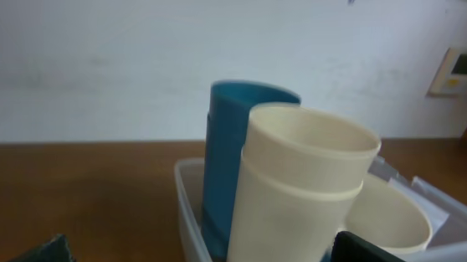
The container at (444, 260): lateral and vertical shift needed to align the TCP? Use a full sentence.
The lateral and vertical move bringing the gripper in line with the container at (444, 260) is 9.1 inches to the right and 5.4 inches down.
Looking down the gripper's axis, how far ahead of the tips is the blue cup? Use a full sentence.
The blue cup lies ahead of the gripper tips, along the gripper axis, by 6.5 inches.
would 3 inches of forward travel leave the gripper short of the container at (444, 260)
Return a boolean.
true
Is the blue cup left or right of the gripper, and by how much? Use a full sentence.
With respect to the gripper tips, the lateral displacement of the blue cup is 1.1 inches to the right.
